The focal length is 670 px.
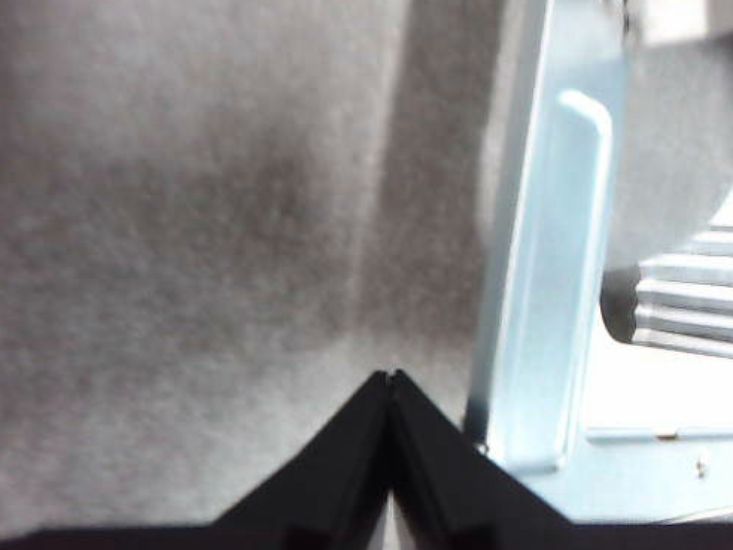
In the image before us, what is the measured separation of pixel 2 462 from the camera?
115 millimetres

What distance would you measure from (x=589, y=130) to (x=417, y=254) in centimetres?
5.6

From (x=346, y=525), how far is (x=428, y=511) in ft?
0.033

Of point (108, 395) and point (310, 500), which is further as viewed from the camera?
point (108, 395)

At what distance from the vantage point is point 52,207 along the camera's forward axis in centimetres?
11.7

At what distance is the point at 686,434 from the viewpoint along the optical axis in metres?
0.164

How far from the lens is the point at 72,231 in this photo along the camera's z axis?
0.120 metres

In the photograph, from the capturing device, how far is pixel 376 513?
106mm

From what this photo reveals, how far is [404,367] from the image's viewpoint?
170 mm

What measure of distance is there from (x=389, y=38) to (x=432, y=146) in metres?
0.029

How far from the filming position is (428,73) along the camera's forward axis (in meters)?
0.168

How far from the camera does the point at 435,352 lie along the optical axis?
17.6cm

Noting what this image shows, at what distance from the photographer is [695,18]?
136 mm

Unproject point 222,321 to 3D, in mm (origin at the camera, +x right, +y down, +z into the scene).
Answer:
(-29, 9, 138)

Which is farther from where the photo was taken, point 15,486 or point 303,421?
point 303,421

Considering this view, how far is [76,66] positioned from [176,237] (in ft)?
0.113

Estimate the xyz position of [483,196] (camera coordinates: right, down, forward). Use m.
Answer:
(0.032, -0.022, 0.184)

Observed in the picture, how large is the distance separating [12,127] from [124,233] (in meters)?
0.025

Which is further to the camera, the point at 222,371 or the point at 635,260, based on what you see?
the point at 635,260

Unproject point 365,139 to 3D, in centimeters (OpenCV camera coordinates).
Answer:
(0.0, -3.2, 15.8)

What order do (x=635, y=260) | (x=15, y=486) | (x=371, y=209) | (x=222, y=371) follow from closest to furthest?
(x=15, y=486), (x=222, y=371), (x=371, y=209), (x=635, y=260)

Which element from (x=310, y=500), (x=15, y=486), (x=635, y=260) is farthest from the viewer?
(x=635, y=260)

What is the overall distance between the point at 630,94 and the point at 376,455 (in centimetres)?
17.1
